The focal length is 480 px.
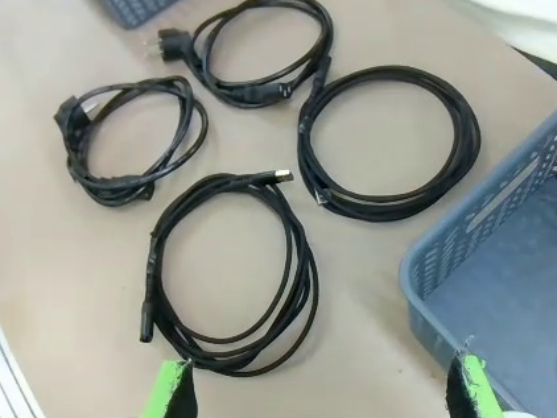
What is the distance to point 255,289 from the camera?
0.40 meters

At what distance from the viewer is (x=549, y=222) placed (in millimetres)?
366

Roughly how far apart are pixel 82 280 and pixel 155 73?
9.73 inches

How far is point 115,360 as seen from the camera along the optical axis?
39.7cm

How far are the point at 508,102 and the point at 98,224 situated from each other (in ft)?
1.40

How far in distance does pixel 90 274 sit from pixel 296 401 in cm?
23.1

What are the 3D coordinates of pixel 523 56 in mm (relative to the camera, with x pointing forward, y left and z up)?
(471, -272, 178)

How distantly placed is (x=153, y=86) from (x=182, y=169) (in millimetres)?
111

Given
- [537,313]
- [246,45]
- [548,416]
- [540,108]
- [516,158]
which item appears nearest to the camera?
[516,158]

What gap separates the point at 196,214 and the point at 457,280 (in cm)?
24.0

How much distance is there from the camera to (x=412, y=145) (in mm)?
425

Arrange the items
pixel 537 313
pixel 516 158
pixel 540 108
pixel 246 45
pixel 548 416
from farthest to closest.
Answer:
pixel 246 45
pixel 540 108
pixel 537 313
pixel 548 416
pixel 516 158

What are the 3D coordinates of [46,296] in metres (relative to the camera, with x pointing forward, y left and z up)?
(0.439, 0.236, -0.084)

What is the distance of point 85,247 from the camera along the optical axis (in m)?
0.45

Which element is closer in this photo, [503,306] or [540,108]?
[503,306]

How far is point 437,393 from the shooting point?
1.095ft

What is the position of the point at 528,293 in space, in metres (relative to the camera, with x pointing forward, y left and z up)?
(0.346, -0.203, -0.068)

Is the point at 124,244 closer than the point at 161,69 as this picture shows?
Yes

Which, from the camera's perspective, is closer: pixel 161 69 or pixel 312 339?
pixel 312 339

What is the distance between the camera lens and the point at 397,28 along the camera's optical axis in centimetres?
48.8

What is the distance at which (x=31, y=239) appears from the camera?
47.0 centimetres

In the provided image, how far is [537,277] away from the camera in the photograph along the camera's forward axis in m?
0.35

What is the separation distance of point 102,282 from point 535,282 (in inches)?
15.27
